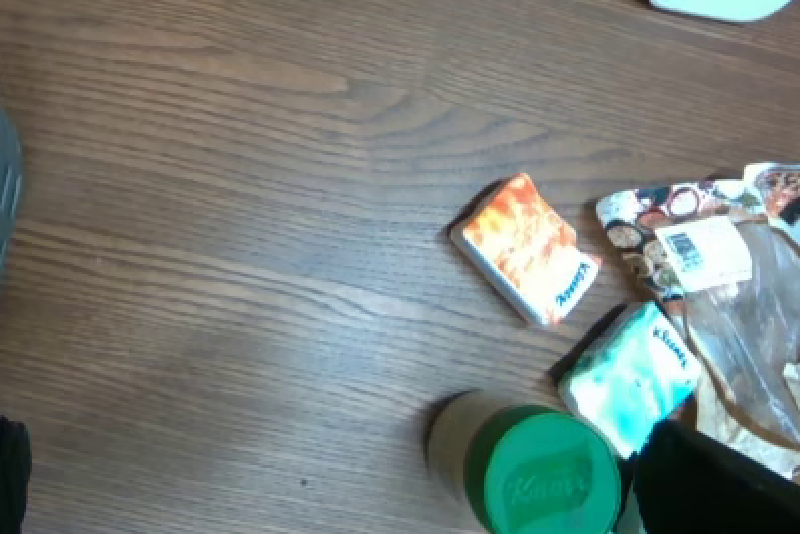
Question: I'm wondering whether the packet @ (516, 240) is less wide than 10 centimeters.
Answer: Yes

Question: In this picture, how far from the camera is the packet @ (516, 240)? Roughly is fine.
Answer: Around 37 centimeters

